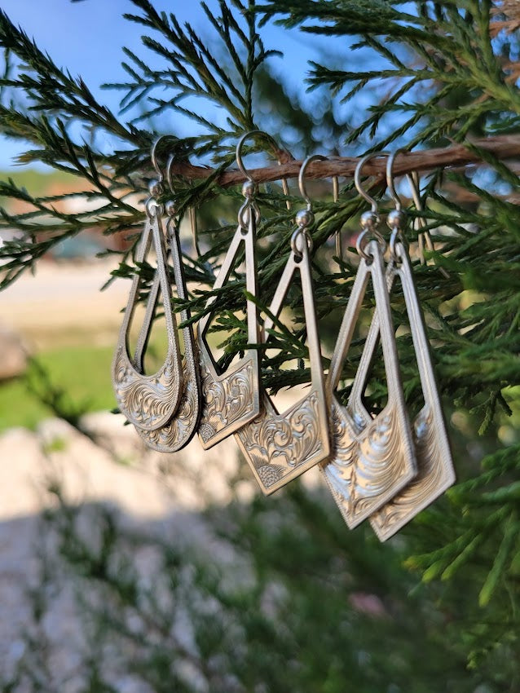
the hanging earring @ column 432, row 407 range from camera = 171 millimeters
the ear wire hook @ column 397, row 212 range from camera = 186 millimeters
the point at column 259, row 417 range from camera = 194 millimeters
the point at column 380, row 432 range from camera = 175 millimeters
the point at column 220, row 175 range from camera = 209 millimeters
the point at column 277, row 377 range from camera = 203 millimeters
